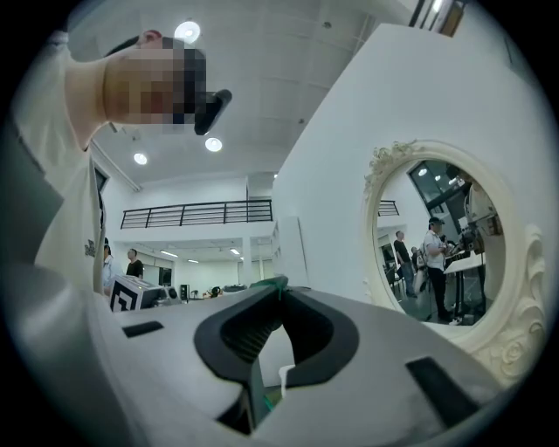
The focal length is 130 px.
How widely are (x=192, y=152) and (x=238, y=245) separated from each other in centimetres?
384.5

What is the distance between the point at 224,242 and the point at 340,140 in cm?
403.8

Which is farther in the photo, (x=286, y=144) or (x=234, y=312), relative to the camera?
(x=286, y=144)

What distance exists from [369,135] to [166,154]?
6169mm

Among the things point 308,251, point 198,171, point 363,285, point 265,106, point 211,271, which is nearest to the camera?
point 363,285

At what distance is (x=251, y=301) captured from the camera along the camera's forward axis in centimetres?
7.6

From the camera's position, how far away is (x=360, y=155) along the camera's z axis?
1.656 feet

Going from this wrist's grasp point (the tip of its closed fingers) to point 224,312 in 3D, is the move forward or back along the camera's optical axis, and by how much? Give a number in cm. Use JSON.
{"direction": "back", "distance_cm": 4.7}

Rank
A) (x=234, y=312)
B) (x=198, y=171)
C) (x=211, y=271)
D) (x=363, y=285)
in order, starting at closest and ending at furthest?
(x=234, y=312)
(x=363, y=285)
(x=198, y=171)
(x=211, y=271)

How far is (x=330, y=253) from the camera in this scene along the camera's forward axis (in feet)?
2.783

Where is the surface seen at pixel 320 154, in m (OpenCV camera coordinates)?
(0.299, -0.485, 0.891)

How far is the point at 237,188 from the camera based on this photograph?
14.622 feet

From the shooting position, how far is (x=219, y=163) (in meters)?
4.337

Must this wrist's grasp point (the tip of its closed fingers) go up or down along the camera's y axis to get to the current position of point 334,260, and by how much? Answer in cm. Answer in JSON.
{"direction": "down", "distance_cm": 20.3}

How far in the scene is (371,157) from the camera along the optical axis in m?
0.438

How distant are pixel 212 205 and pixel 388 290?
448.4cm

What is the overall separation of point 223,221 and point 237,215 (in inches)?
18.37

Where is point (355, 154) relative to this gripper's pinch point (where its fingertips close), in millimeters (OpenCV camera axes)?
(361, -366, 425)

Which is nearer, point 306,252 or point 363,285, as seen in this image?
point 363,285

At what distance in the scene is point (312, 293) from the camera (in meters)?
0.089

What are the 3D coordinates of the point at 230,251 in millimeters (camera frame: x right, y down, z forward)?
(-1903, 1147, 4762)

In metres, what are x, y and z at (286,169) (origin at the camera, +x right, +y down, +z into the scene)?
(0.094, -0.844, 2.099)

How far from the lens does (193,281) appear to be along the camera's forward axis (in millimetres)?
5049

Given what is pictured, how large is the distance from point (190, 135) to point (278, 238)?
473.0cm

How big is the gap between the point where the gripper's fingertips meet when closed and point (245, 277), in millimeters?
3577

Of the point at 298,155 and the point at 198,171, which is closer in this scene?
the point at 298,155

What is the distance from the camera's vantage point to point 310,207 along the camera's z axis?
3.855ft
